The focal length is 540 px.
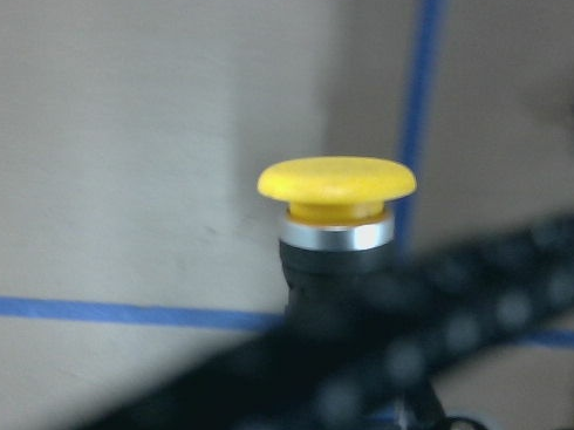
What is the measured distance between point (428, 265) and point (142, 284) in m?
0.152

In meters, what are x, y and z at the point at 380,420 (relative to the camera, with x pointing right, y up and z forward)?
(0.021, -0.046, 0.123)

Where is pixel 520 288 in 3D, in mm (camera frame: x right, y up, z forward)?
(65, -20, 151)

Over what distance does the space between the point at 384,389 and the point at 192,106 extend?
155 millimetres

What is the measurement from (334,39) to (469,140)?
7.4cm

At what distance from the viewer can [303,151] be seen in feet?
0.794

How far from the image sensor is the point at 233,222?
0.820 feet

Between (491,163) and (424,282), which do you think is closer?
(424,282)

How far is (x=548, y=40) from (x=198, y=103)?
0.153 metres

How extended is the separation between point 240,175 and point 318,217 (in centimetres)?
9.4

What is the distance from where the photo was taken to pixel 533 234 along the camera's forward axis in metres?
0.174

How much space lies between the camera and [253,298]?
0.259 meters

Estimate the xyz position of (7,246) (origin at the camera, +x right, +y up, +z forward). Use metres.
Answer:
(-0.130, -0.015, 0.255)

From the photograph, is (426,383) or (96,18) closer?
(426,383)

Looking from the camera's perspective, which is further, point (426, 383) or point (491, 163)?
point (491, 163)

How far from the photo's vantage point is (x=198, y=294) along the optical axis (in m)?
0.259

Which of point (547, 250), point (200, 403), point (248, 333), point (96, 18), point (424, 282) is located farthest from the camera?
point (248, 333)

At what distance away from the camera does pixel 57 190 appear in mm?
248

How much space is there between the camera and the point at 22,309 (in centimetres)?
26.2

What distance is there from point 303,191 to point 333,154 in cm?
9.2

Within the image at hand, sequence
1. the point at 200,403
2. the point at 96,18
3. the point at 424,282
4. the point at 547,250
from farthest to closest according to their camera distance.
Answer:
the point at 96,18, the point at 547,250, the point at 424,282, the point at 200,403

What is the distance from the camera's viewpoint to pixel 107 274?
0.844ft

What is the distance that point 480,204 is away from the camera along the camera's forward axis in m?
0.246
